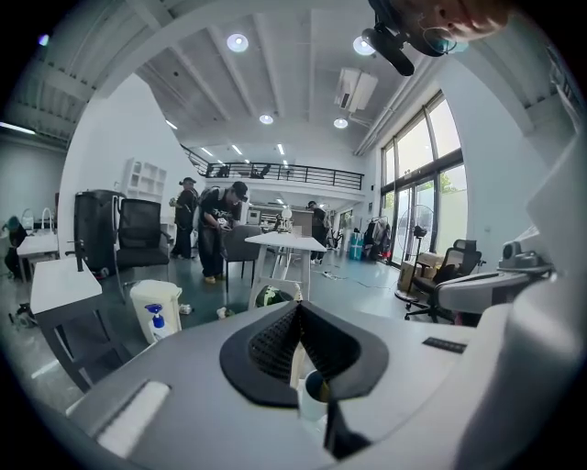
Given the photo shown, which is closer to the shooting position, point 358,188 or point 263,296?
point 263,296

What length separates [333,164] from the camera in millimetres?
5519

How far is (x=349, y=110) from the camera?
3.54 metres

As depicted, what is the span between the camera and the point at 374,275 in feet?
8.88

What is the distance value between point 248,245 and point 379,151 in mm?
5930

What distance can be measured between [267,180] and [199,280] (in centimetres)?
482.5

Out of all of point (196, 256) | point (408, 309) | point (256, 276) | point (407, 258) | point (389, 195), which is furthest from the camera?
point (389, 195)

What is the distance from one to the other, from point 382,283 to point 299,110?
6.55 m

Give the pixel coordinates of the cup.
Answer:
(314, 388)

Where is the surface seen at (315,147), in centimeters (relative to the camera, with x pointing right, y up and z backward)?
(89.9, 374.7, -540.3)

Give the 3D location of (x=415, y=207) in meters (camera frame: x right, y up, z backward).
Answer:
(3.097, 0.664, -2.868)

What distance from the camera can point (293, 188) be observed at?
5474 millimetres

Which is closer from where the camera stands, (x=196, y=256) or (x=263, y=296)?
(x=263, y=296)

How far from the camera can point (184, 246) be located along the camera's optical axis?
2.29 meters

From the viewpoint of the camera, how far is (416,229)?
1681 mm

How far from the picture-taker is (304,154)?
552.9 centimetres

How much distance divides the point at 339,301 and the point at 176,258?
2881 millimetres

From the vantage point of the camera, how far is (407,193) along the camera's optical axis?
10.618 feet
